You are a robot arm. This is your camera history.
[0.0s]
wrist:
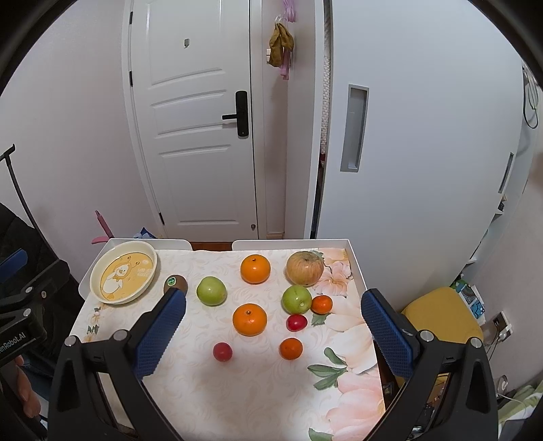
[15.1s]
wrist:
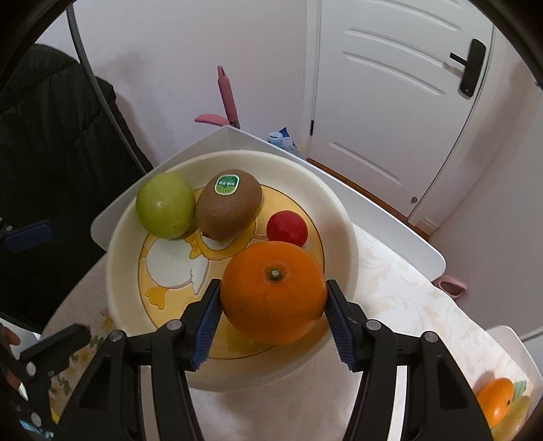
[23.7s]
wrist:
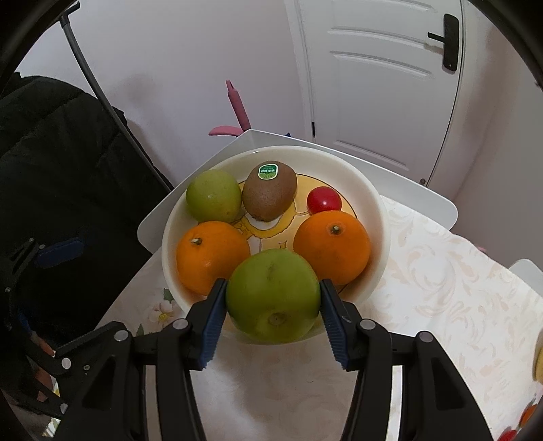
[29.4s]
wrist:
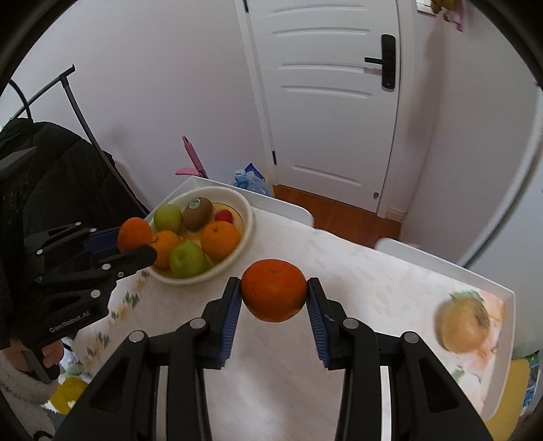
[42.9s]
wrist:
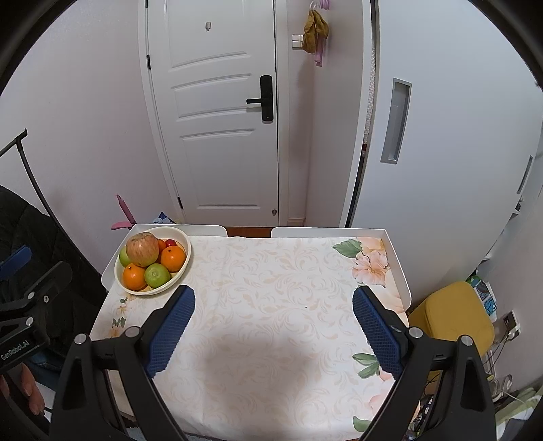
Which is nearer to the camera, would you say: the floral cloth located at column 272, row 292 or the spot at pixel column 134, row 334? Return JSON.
{"estimate": "spot at pixel column 134, row 334"}

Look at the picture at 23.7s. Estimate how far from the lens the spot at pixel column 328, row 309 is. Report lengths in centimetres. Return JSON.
{"estimate_cm": 8.9}

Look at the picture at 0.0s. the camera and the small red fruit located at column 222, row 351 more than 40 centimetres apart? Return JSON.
{"estimate": false}

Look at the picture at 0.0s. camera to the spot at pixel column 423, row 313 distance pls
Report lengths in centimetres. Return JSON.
{"estimate_cm": 63.0}

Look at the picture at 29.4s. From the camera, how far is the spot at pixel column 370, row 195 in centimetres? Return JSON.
{"estimate_cm": 118.1}

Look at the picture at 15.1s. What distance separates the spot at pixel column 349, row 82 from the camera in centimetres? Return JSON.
{"estimate_cm": 75.1}

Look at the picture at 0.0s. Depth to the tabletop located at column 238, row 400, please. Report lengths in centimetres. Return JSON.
{"estimate_cm": 22.8}

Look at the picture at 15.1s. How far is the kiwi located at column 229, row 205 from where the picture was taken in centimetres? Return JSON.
{"estimate_cm": 15.2}

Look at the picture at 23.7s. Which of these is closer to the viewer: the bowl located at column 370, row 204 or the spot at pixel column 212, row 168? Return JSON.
{"estimate": "bowl located at column 370, row 204"}

